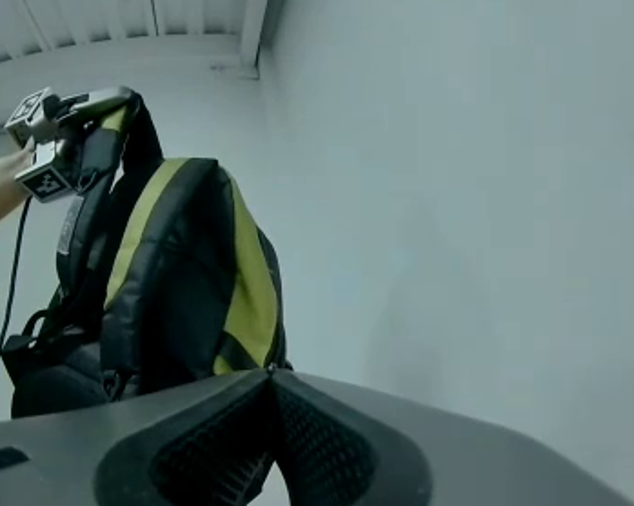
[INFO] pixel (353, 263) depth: 0.784 m
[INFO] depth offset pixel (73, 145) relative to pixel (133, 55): -0.817 m
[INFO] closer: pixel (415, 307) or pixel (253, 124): Pixel (415, 307)
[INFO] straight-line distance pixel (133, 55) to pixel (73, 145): 1.405 m
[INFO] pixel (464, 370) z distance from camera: 0.458 m
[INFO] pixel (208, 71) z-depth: 1.274 m
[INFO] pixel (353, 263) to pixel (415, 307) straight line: 0.249 m
